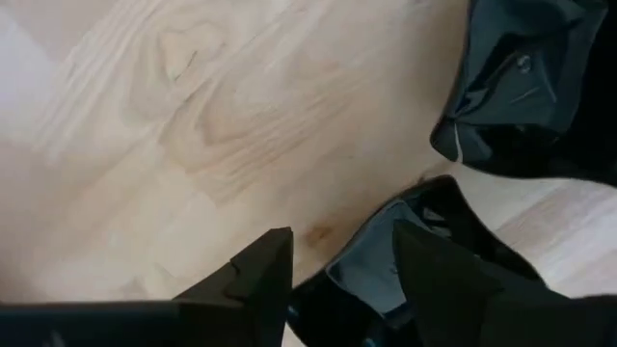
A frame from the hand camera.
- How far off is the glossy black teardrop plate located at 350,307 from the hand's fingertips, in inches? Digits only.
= 1.5
